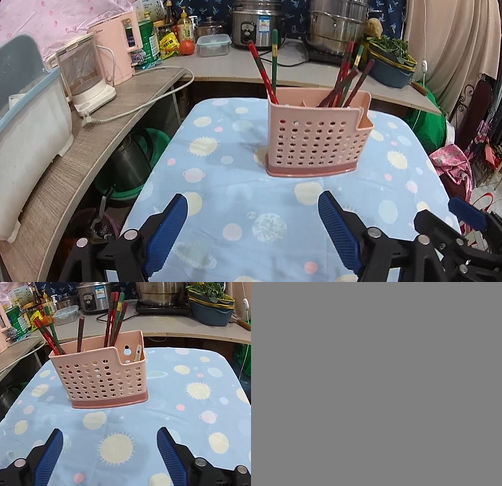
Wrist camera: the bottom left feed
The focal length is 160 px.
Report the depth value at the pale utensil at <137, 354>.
33.5 centimetres
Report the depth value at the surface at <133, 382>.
32.3 centimetres
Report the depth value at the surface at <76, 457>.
26.6 centimetres
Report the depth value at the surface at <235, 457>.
21.8 centimetres
